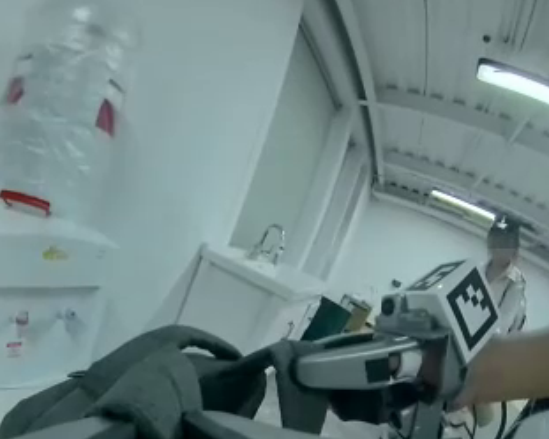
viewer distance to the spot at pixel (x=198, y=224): 1219mm
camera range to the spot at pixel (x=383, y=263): 5564mm
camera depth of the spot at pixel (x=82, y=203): 461mm
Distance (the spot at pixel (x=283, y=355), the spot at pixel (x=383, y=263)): 5822mm
